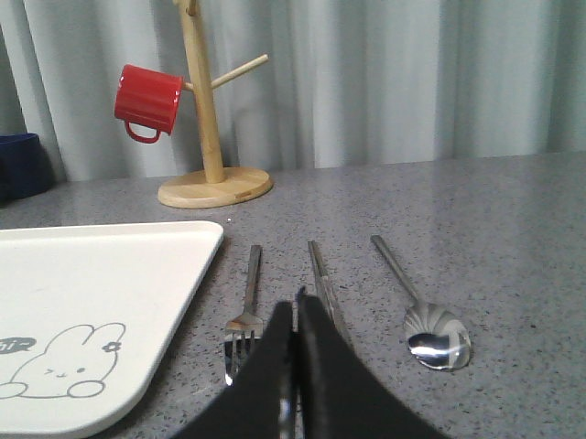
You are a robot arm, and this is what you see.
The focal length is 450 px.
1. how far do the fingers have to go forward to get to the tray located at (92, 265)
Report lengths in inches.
10.3 inches
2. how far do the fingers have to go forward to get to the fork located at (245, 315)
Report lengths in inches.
5.9 inches
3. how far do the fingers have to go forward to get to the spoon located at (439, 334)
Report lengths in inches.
5.3 inches
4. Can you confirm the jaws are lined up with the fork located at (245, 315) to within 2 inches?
nope
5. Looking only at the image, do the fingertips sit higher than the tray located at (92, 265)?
nope
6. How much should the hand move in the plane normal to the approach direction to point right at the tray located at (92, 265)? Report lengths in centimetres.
left: 18.1 centimetres, down: 11.9 centimetres
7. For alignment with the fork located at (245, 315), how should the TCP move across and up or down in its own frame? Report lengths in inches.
left: 1.3 inches, down: 3.8 inches
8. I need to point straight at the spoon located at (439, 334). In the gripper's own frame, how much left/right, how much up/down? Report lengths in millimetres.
right: 87 millimetres, down: 98 millimetres
